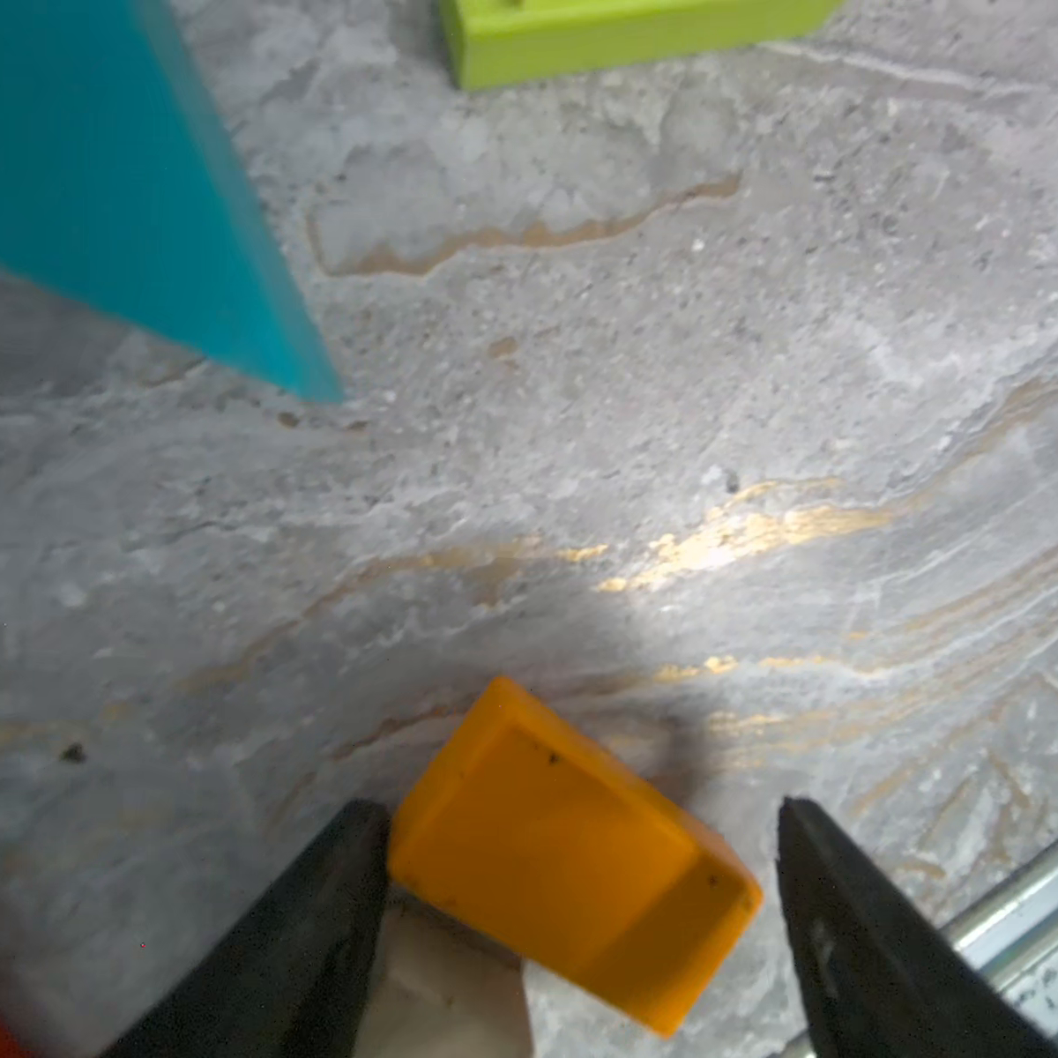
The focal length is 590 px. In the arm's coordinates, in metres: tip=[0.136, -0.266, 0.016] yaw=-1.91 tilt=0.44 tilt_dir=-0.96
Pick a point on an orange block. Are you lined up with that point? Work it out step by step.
Orange block: at (556, 860)
Going straight down, the gripper lands at: (584, 835)
Error right in the image ≈ -0.006 m
Error up in the image ≈ 0.002 m
Image right, in the arm's axes = (cos(yaw), sin(yaw)) = (cos(-1.91), sin(-1.91)) = (-0.333, -0.943)
Image up, in the arm's axes = (-sin(yaw), cos(yaw)) = (0.943, -0.333)
Move = error right × image right + error up × image up = -0.006 × (-0.333, -0.943) + 0.002 × (0.943, -0.333) = (0.004, 0.005) m
Goal = tip + move = (0.136, -0.266) + (0.004, 0.005) = (0.140, -0.261) m
Distance to move = √(0.004² + 0.005²) = 0.006 m
Lined up (within 0.02 m)? 0.006 < 0.02, so yes
